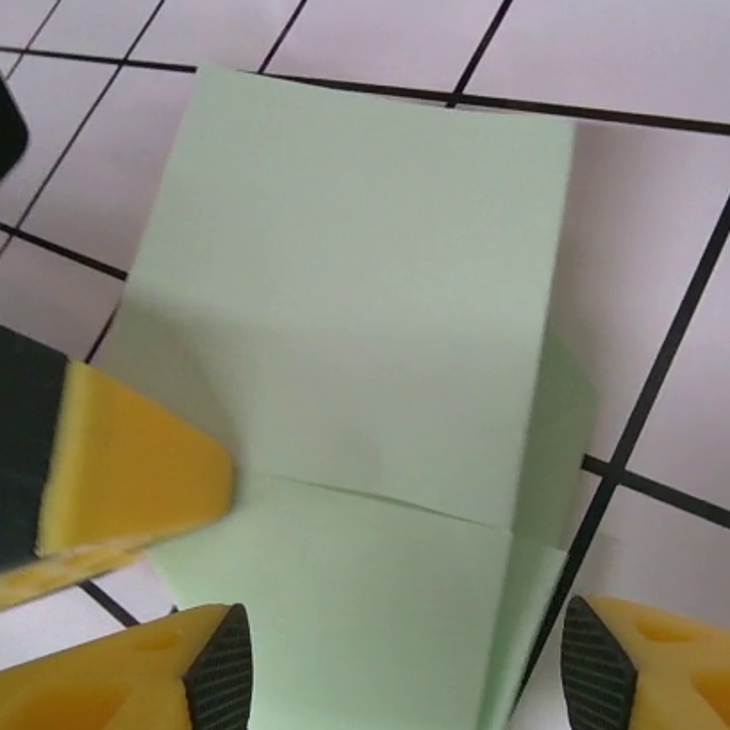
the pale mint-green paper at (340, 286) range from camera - 0.17m
